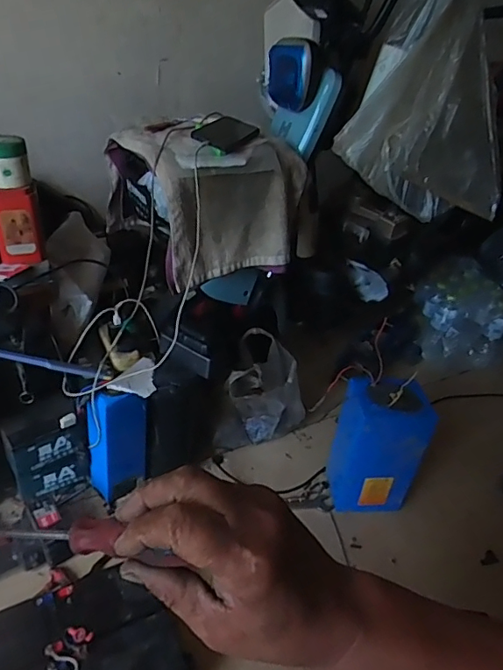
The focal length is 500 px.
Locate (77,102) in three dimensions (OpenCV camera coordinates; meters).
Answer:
(-0.420, -0.563, 1.179)

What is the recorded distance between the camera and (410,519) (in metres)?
1.10

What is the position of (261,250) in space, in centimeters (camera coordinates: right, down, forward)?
(2.0, -17.3, 101.6)

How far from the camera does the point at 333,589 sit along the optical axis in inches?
12.11

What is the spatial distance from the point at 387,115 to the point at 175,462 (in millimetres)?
814

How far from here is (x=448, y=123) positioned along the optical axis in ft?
2.98

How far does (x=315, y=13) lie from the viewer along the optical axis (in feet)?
3.15

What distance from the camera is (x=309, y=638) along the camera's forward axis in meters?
0.29

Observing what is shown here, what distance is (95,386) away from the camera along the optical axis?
0.92 metres

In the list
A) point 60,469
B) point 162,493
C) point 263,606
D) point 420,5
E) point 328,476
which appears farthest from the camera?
point 328,476

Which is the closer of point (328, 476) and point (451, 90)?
point (451, 90)

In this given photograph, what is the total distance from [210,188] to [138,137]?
16.9cm

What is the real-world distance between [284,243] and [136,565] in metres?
0.77

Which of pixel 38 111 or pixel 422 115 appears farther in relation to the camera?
pixel 38 111

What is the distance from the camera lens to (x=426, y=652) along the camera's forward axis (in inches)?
12.11

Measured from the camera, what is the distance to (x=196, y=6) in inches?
44.49

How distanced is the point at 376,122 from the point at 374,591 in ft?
2.71

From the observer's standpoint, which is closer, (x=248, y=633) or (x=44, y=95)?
(x=248, y=633)

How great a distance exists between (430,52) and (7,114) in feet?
2.99

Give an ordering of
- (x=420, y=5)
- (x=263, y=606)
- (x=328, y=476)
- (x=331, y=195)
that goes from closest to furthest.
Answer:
(x=263, y=606), (x=420, y=5), (x=328, y=476), (x=331, y=195)

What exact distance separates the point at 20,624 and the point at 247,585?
2.145 ft

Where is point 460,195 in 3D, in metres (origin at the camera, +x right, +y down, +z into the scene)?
(0.417, -0.279, 1.004)

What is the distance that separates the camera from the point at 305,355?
1.38m
